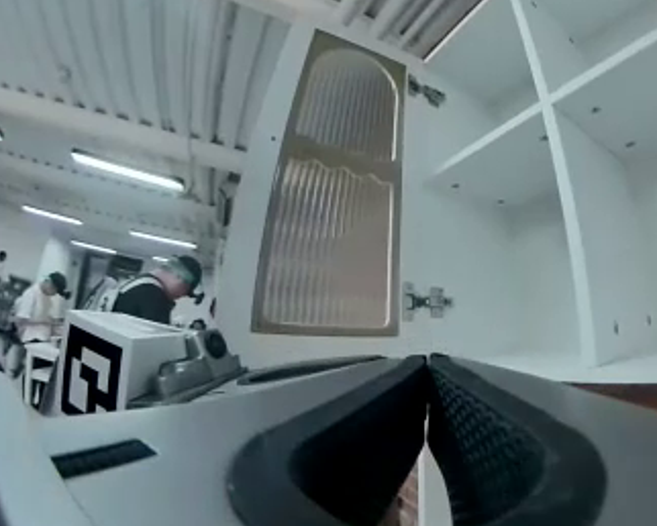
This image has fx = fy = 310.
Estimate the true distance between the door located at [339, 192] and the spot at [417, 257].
around 17cm
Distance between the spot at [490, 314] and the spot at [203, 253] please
around 463cm
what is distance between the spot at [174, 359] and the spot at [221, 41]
around 221cm
